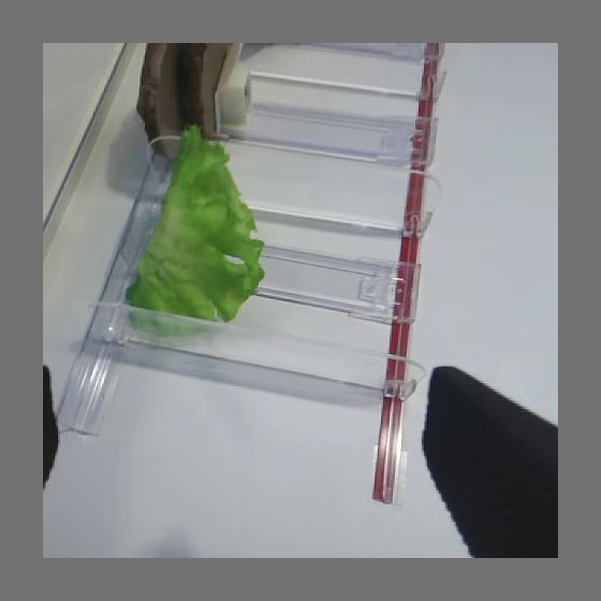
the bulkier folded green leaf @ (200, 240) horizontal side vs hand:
left
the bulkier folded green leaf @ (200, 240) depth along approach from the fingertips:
158 mm
